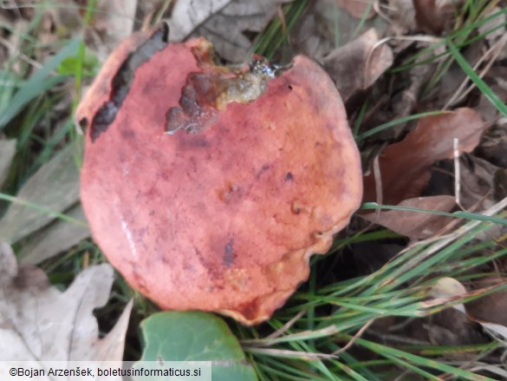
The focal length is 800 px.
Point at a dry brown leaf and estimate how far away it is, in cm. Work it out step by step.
Position in the image: (423, 154)
Opposite edges: (364, 200), (476, 112)
Size in pixels = sqrt((476 - 364)^2 + (200 - 112)^2) = 142 px
Physical size: about 5.0 cm
Distance from the camera = focal length * physical size / size in pixels = 800 * 5.0 / 142 = 28.2 cm
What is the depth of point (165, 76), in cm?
24.9
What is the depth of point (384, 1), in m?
0.301
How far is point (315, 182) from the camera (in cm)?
24.3
